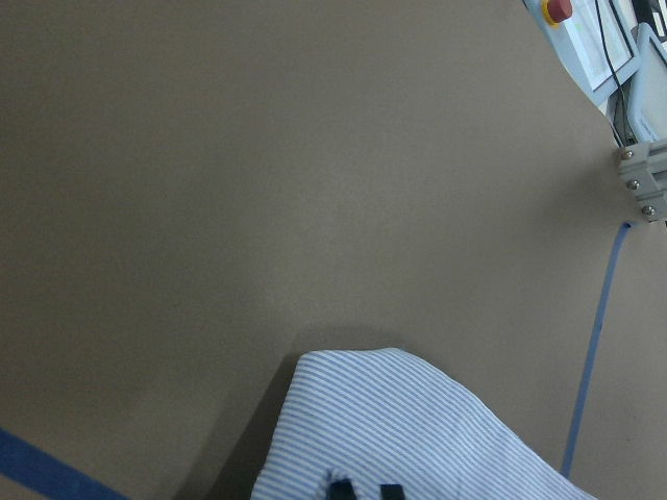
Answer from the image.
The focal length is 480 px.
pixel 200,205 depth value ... 19.4 centimeters
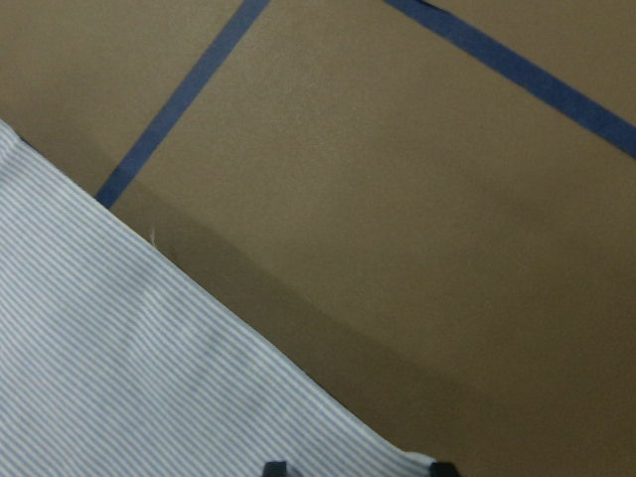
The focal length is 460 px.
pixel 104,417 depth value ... 17.7 centimeters
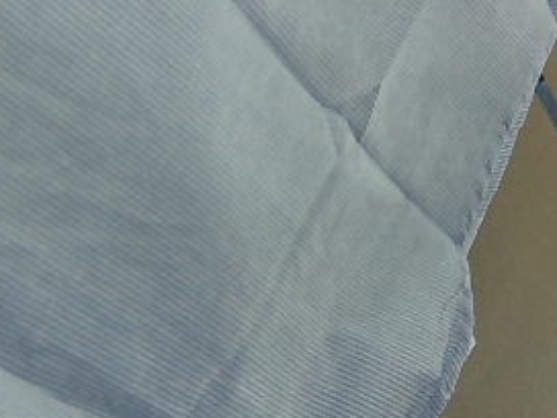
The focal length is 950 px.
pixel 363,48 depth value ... 42.5 centimeters
